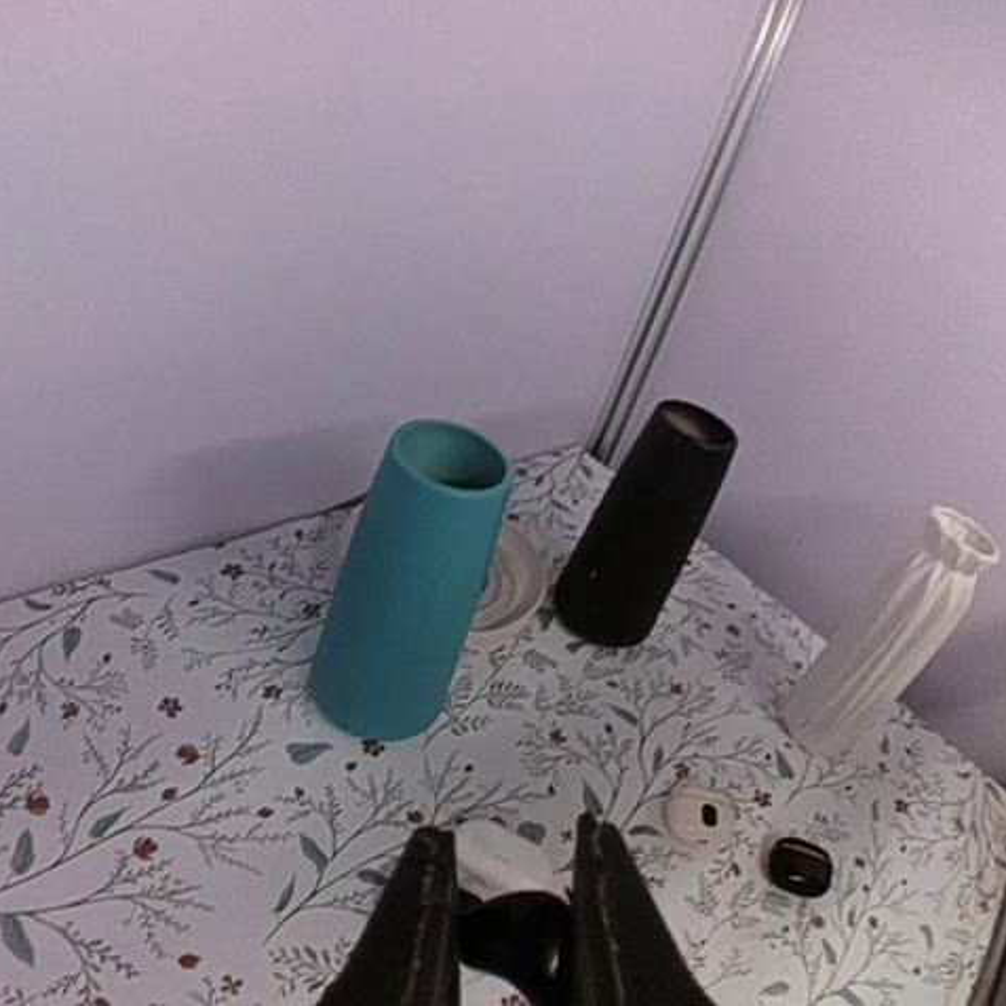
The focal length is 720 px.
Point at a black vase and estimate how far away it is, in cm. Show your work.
Pixel: (629, 557)
Endpoints: (587, 640), (702, 410)
Size in pixels = sqrt((702 - 587)^2 + (640 - 410)^2) = 257 px
Actual size: about 22.1 cm
Distance = focal length * actual size / size in pixels = 720 * 22.1 / 257 = 61.9 cm
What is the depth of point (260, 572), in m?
0.566
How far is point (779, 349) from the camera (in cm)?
76.7
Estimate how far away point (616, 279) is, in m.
0.771
